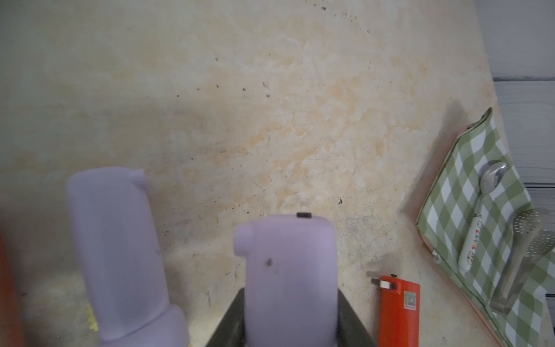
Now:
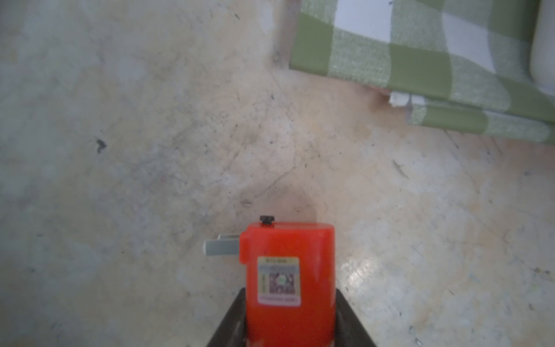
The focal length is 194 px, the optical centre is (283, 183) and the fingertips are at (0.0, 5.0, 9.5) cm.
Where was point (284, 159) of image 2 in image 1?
[391, 247]
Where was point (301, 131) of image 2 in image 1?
[399, 241]
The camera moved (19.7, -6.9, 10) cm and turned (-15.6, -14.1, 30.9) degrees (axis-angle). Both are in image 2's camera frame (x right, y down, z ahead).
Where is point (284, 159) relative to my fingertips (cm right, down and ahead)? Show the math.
Same point in image 1: (391, 247)
Lens distortion: small
Corrected for the turn = (391, 247) rotated by (15.6, 14.1, -30.9) degrees = (469, 111)
Shift in x = 469 - 284 = 185 px
Pixels from centre = 469 - 283 = 186 px
Depth = (focal length * move right - pixels from centre * move ahead) / shift = (194 * 19.7 - 186 * 10) / 185 = (3821.8 - 1860) / 185 = 1961.8 / 185 = 10.6 cm
Right of the camera = (x - centre x) * depth / focal length = (284 - 283) * 10.6 / 194 = 0.1 cm
Down from the camera = (y - centre y) * depth / focal length = (159 - 183) * 10.6 / 194 = -1.3 cm
Offset = (right, down, depth) - fingertips = (0.1, -1.3, 10.6) - (0.0, 5.0, 9.5) = (0.1, -6.3, 1.1) cm
Is that point where the fingertips would close? no
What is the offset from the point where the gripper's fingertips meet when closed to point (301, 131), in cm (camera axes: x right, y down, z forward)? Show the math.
Same point in image 1: (399, 241)
Lens distortion: small
Corrected for the turn = (399, 241) rotated by (15.6, 14.1, -30.9) degrees = (478, 99)
Shift in x = 478 - 301 = 177 px
Pixels from centre = 478 - 283 = 195 px
Depth = (focal length * move right - pixels from centre * move ahead) / shift = (194 * 19.7 - 195 * 10) / 177 = (3821.8 - 1950) / 177 = 1871.8 / 177 = 10.6 cm
Right of the camera ~ 0.9 cm
Down from the camera ~ -2.7 cm
Offset = (right, down, depth) - fingertips = (0.9, -2.7, 10.6) - (0.0, 5.0, 9.5) = (0.9, -7.7, 1.1) cm
Is that point where the fingertips would close? no
